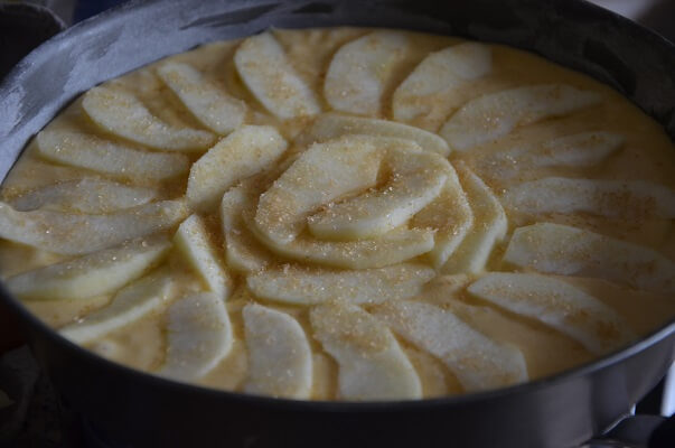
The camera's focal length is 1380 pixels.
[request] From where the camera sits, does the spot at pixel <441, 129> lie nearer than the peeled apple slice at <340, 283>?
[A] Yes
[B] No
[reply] B
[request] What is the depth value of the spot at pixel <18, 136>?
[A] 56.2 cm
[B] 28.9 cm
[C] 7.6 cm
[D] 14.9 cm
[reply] A
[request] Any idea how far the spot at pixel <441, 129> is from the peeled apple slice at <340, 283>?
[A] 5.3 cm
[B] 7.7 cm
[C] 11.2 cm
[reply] C
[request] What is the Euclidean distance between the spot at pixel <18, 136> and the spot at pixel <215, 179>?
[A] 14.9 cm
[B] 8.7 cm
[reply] B
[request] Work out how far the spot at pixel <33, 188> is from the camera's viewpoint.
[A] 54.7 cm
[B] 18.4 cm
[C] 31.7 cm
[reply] A
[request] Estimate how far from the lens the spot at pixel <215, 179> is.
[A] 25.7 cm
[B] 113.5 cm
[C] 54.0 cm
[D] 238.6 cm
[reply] C
